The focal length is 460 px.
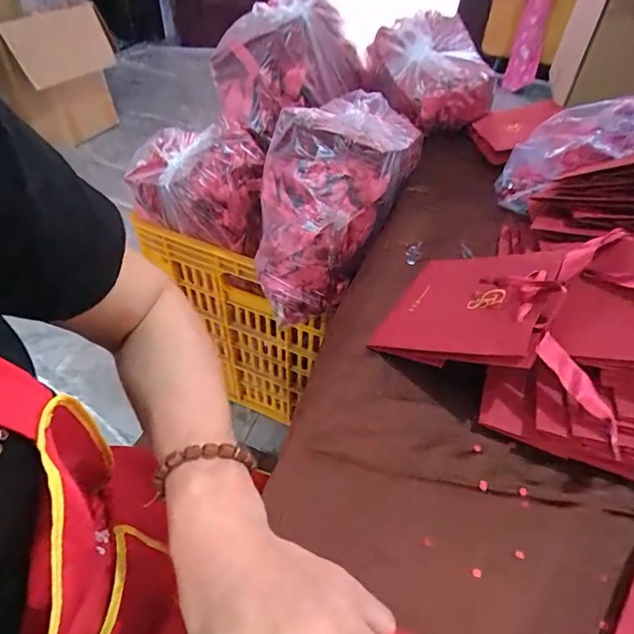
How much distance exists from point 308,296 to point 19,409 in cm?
43.0

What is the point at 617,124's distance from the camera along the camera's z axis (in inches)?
22.40

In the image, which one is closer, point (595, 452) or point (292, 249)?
point (595, 452)

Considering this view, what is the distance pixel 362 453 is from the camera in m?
0.35

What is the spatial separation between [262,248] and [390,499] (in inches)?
14.88

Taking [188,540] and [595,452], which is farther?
[595,452]

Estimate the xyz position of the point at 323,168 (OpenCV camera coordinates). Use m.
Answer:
(0.008, -0.173, 0.530)

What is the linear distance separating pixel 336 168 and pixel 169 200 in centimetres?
27.4

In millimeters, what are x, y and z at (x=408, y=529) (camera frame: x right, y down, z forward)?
(66, 154, 331)

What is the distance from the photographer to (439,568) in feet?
1.06

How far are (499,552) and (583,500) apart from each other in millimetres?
70

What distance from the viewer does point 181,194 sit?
643 millimetres

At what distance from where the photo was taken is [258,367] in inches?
33.77

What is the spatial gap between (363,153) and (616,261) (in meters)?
0.28

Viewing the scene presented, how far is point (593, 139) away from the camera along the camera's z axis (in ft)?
1.82

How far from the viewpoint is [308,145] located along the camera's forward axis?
1.764 feet

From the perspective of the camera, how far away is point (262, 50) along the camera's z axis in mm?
627

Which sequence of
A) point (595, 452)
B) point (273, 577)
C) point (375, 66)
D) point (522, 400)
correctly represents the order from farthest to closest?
point (375, 66)
point (522, 400)
point (595, 452)
point (273, 577)

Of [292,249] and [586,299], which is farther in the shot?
[292,249]

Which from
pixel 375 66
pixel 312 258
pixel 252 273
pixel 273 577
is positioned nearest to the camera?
pixel 273 577

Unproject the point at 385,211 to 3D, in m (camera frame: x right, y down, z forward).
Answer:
(0.090, -0.139, 0.598)

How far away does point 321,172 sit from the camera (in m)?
0.53

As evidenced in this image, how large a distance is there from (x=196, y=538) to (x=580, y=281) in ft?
1.14
